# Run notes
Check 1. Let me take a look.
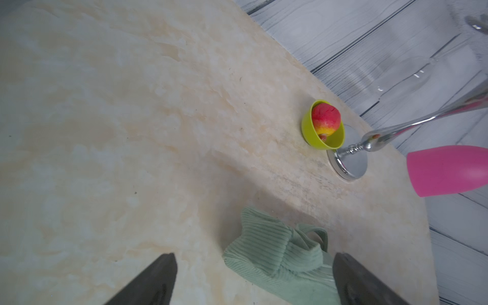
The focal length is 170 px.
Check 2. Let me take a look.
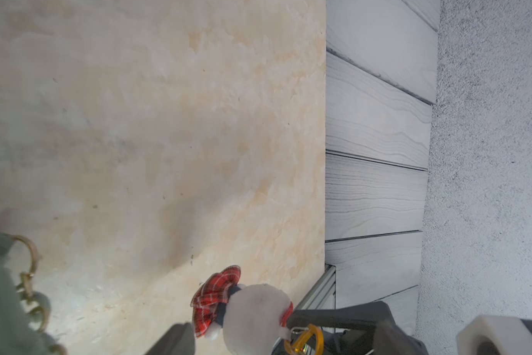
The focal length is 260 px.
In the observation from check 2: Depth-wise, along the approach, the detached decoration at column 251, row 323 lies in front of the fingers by 65 millimeters.
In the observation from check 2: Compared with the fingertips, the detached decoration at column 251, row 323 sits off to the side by 18 millimeters left.
